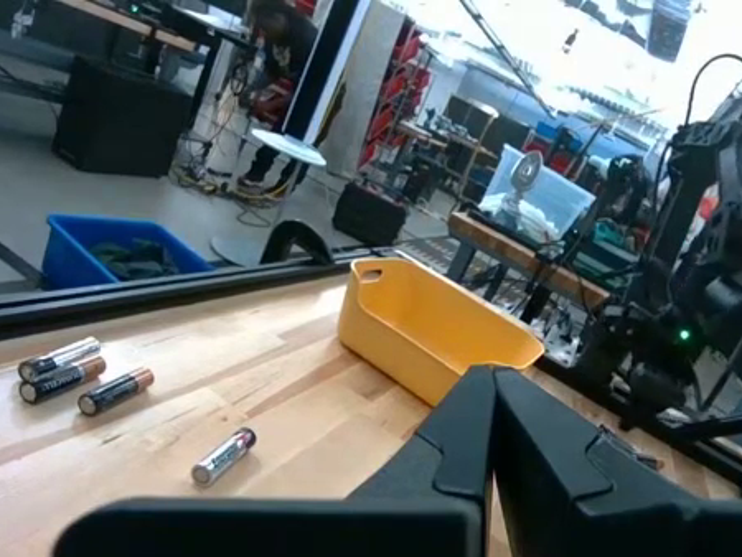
The straight-line distance between the gripper tips and the battery seen at 220,460 is 264 millimetres.
